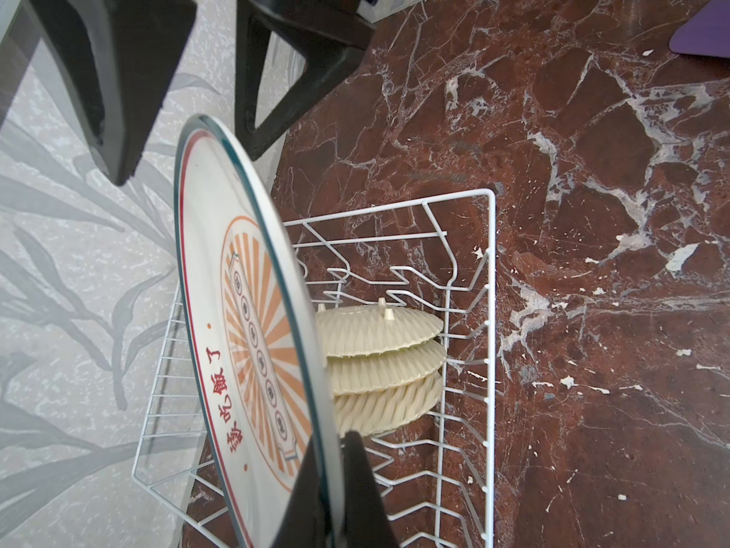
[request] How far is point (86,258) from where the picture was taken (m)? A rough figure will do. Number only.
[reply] 0.39
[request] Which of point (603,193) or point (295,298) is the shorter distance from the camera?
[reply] point (295,298)
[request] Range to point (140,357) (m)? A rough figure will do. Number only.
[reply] 0.45
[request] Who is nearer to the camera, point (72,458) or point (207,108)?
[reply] point (72,458)
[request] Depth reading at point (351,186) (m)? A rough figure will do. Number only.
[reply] 0.49
